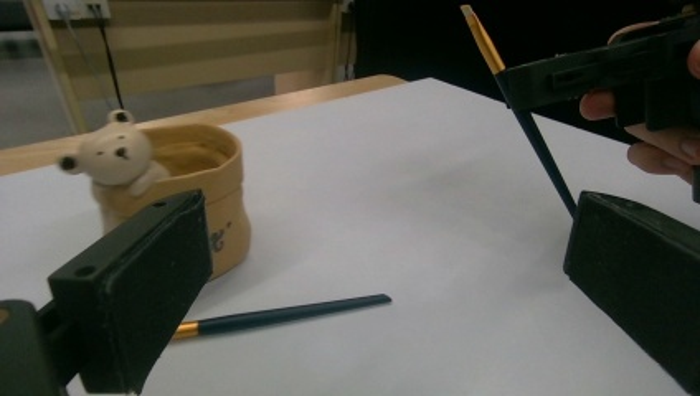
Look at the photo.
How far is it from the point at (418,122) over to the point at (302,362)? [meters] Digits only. 0.340
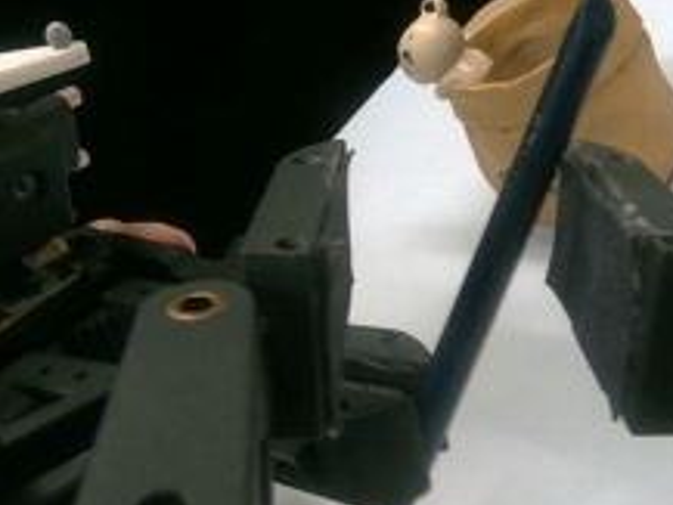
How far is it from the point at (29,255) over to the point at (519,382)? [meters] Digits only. 0.158
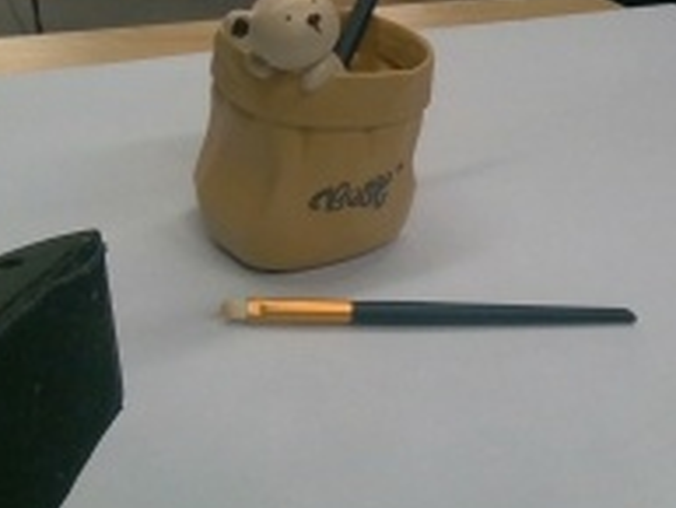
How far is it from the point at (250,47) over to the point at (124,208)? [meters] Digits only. 0.105
